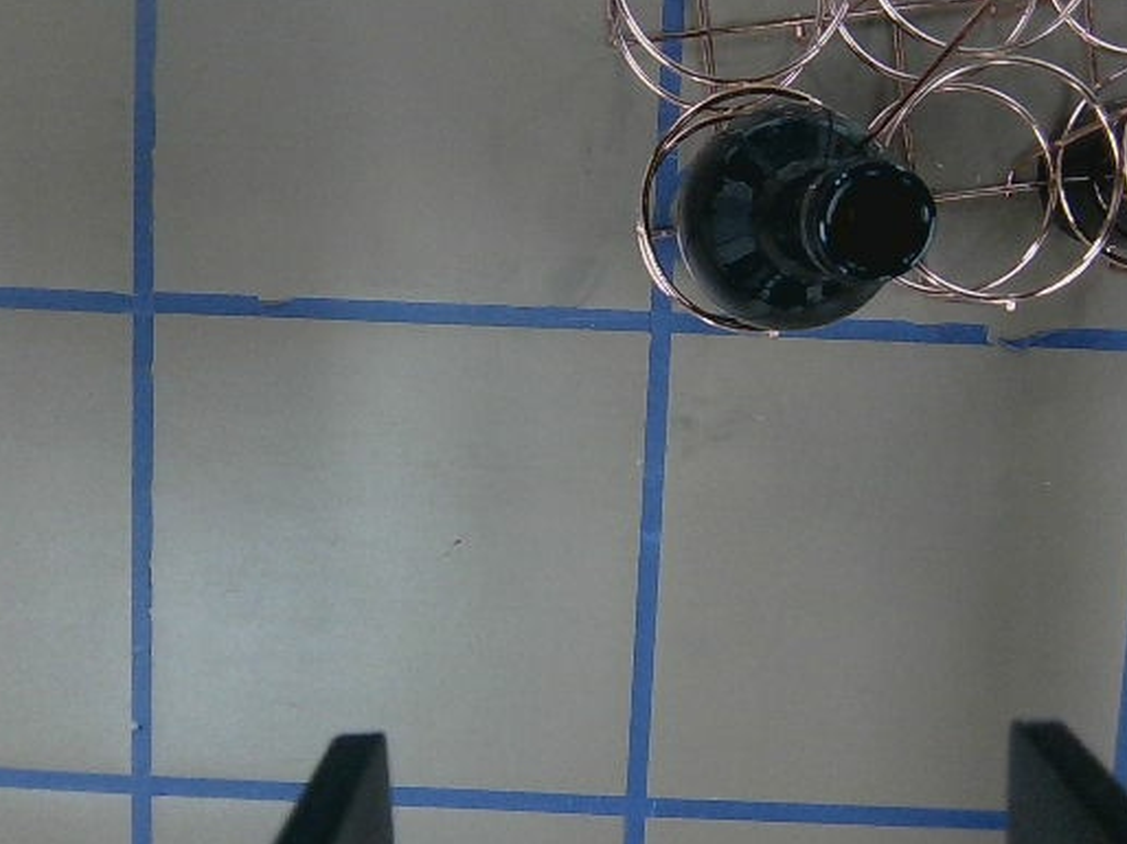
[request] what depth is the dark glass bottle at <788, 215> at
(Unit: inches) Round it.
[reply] 11 inches
